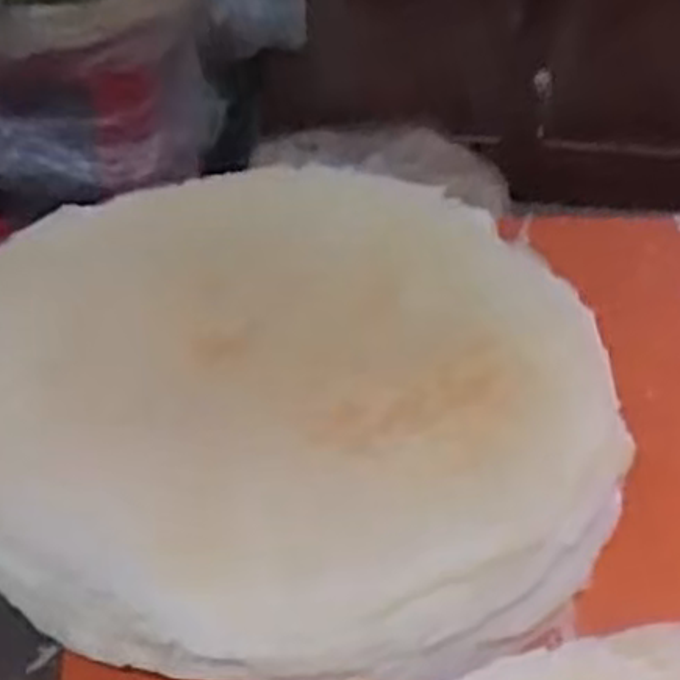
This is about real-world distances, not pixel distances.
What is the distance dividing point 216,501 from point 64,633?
9.8cm

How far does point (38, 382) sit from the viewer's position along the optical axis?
0.598 meters

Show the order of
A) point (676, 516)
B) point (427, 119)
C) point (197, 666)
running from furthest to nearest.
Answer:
point (427, 119), point (676, 516), point (197, 666)

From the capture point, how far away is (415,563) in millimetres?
520

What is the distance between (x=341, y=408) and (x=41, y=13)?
2.358 feet

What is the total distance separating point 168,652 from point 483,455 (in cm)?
18.6

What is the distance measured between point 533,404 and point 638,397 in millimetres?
107

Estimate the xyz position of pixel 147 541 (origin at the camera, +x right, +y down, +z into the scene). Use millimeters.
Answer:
(-93, 97, 525)

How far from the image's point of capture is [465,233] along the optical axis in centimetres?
69.4

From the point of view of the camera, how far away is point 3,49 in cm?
119.0

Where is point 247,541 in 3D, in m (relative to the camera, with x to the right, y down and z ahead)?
(-0.045, 0.098, 0.533)

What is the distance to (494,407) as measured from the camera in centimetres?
59.2

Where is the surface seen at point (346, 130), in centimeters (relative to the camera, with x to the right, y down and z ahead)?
(1.0, -33.2, 174.0)

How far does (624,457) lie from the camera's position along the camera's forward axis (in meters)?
0.572

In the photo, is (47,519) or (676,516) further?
(676,516)

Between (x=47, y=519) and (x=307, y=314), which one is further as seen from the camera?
(x=307, y=314)

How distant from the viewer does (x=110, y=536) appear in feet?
1.717

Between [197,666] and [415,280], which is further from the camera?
[415,280]

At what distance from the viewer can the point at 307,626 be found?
0.498m

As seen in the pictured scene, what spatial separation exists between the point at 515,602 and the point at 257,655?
124 millimetres

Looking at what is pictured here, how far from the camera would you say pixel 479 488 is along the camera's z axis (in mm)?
549

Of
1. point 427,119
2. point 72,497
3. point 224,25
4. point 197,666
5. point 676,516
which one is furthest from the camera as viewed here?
point 427,119

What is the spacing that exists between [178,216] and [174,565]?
257mm
